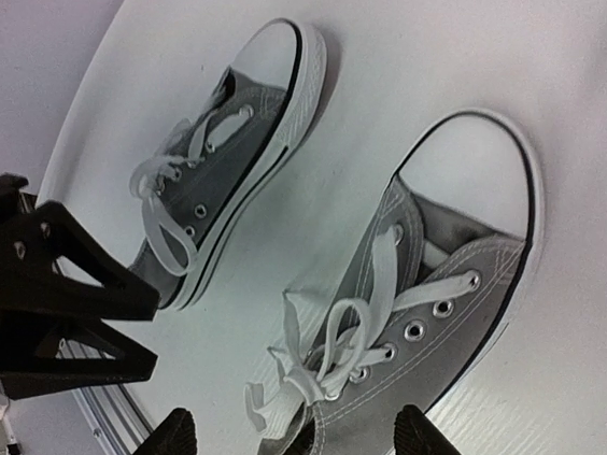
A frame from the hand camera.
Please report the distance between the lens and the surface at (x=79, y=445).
The surface at (x=79, y=445) sits about 38.0 centimeters away.
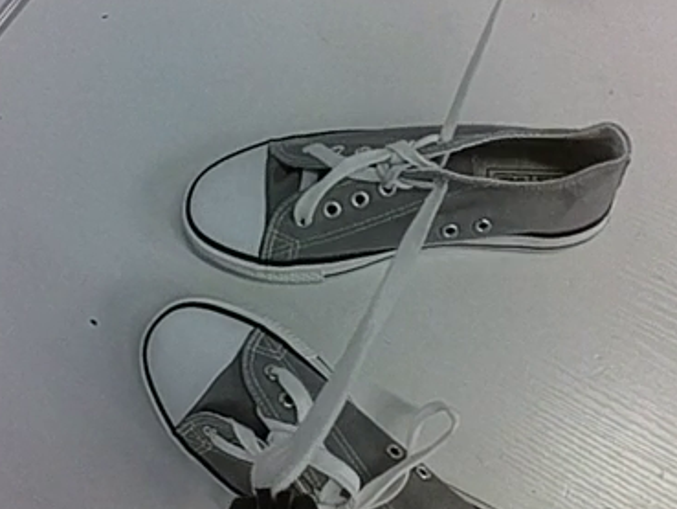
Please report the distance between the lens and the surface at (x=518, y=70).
The surface at (x=518, y=70) sits about 39.2 centimeters away.
